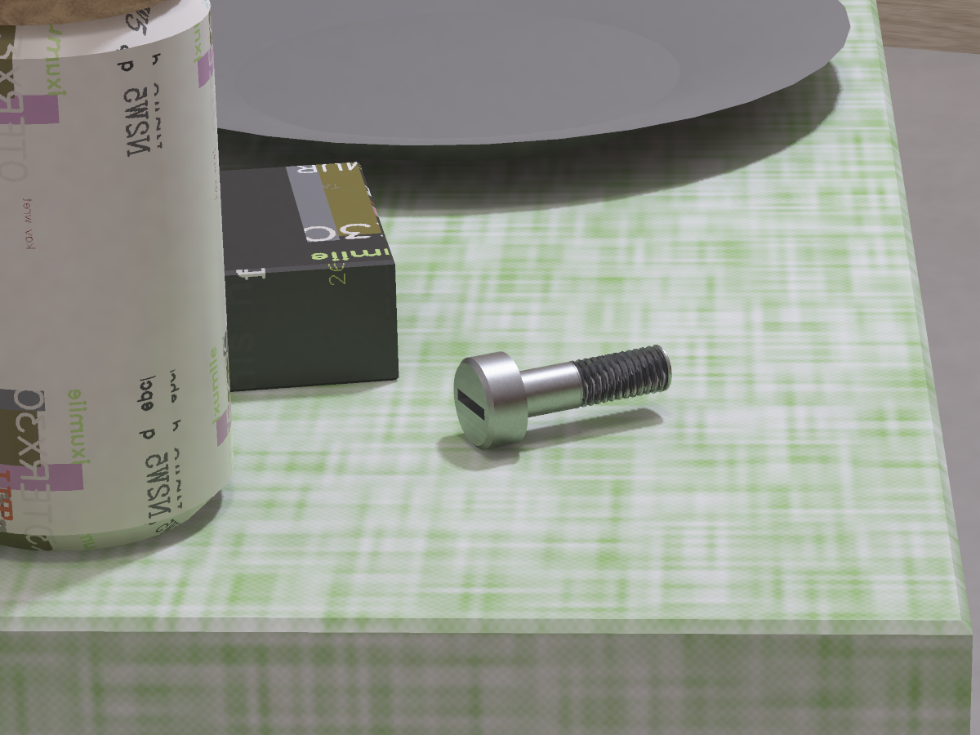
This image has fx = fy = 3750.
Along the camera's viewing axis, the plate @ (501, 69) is 99.3 centimeters out.
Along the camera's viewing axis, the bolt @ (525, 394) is 75.2 centimeters out.
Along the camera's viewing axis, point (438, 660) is 68.7 centimeters out.
